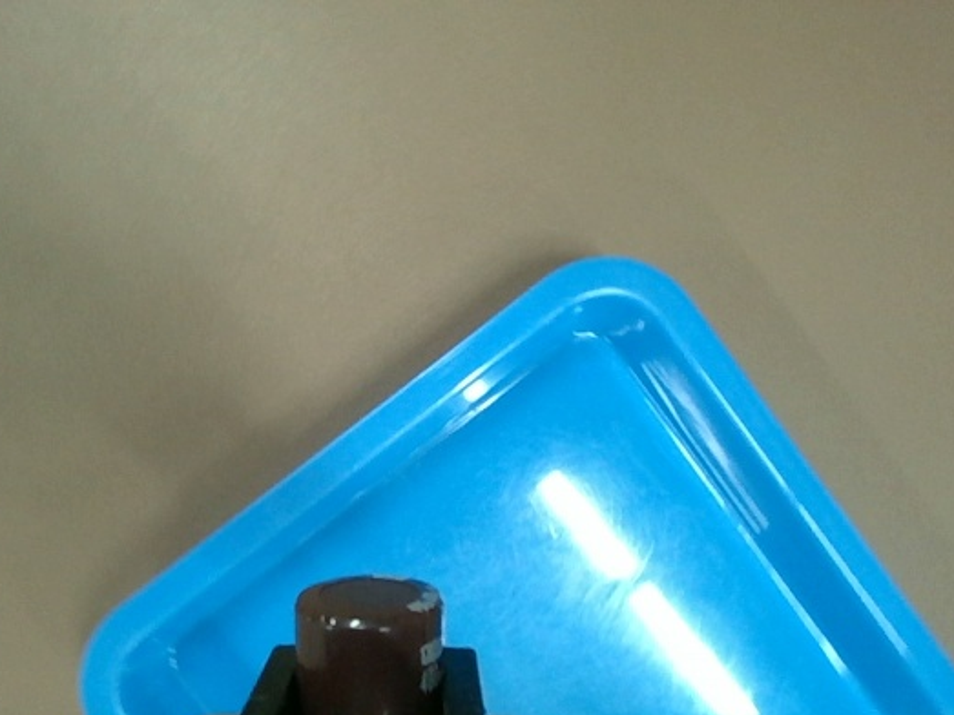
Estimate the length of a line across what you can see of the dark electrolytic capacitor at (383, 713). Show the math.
True size ≈ 2.6 cm
Edges: (305, 713), (442, 713)
Size in pixels = 442 - 305 = 137 px
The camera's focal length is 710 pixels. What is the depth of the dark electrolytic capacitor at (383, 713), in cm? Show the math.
Depth = focal length × true size / size in pixels = 710 × 2.6 / 137 = 13.5 cm
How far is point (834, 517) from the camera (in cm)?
25.1
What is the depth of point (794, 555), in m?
0.269
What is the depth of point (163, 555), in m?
0.276
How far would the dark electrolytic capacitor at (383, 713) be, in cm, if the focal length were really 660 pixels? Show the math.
Depth = focal length × true size / size in pixels = 660 × 2.6 / 137 = 12.5 cm
